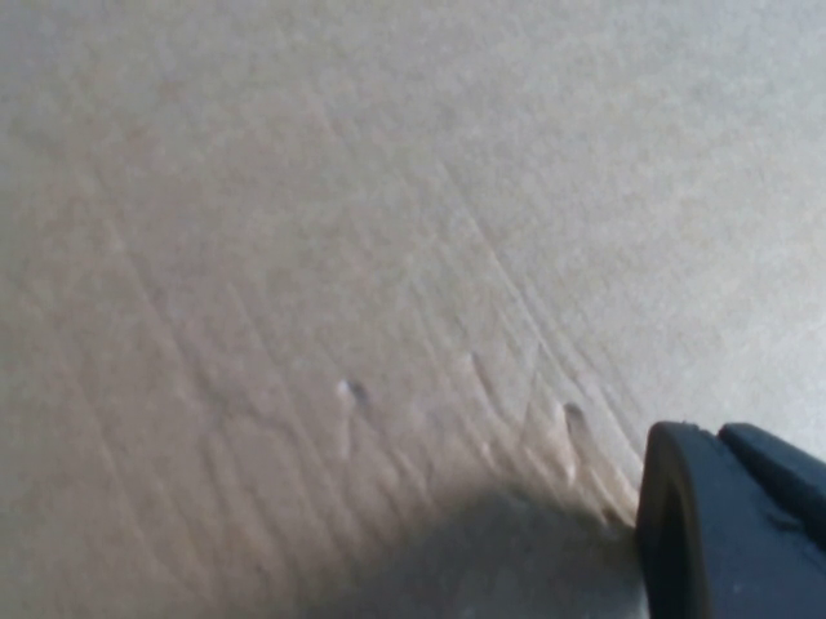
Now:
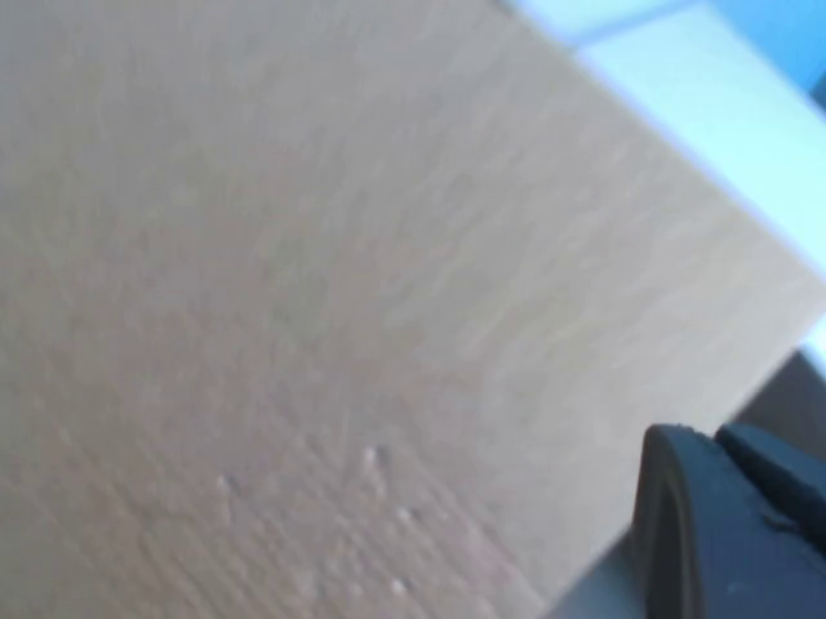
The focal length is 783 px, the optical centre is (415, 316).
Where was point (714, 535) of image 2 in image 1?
on the gripper
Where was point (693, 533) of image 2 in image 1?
on the gripper
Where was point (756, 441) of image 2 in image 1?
on the gripper
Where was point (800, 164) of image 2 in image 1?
out of view
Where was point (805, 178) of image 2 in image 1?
out of view
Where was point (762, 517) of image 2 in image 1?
on the gripper
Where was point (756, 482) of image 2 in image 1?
on the gripper
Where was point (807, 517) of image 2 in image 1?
on the gripper
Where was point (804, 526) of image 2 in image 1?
on the gripper
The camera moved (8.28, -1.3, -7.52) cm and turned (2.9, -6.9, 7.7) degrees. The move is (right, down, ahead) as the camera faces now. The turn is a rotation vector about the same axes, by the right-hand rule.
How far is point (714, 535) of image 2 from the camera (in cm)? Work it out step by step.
Same point in image 1: it moves with the camera, so can't triangulate
Depth by eye ≈ 8.5 cm
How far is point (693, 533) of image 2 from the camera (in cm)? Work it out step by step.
Same point in image 1: it moves with the camera, so can't triangulate
Depth by eye ≈ 8.6 cm
